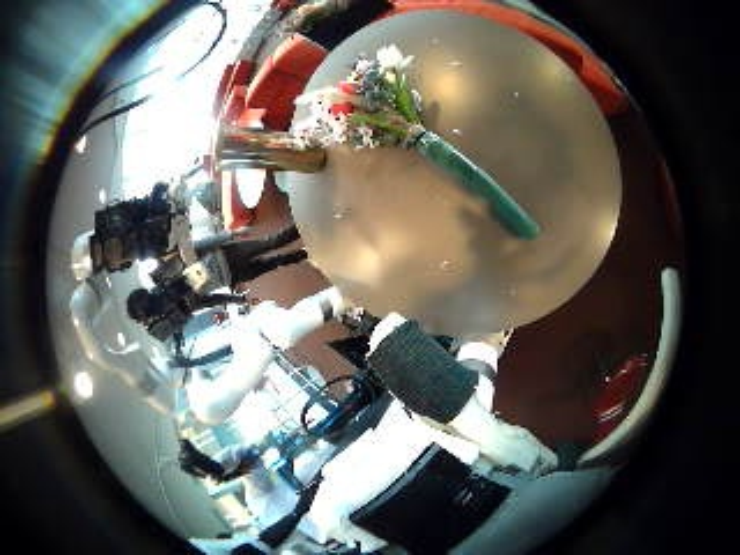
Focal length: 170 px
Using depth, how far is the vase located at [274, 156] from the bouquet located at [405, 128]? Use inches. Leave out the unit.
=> 11.2
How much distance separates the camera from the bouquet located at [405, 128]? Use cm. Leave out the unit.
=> 24.2
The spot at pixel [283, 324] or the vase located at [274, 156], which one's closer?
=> vase located at [274, 156]
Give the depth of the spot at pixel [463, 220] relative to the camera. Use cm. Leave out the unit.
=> 28.3
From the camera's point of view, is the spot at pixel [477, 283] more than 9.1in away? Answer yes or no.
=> yes
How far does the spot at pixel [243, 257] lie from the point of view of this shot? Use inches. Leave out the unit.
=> 48.1
